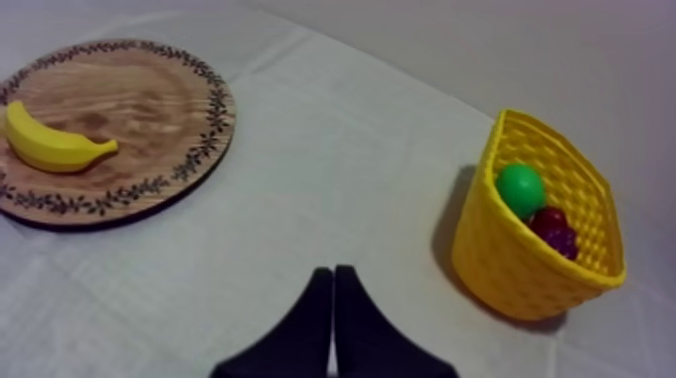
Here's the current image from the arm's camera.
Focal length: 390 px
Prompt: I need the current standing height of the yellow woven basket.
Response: 4.1 in

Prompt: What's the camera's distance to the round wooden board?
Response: 14.7 in

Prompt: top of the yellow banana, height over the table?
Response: 1.3 in

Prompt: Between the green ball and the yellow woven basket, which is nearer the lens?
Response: the yellow woven basket

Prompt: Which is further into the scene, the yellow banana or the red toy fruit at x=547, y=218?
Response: the red toy fruit

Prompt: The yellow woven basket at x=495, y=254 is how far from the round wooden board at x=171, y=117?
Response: 13.3 in

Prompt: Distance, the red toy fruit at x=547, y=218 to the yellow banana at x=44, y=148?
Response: 20.4 in

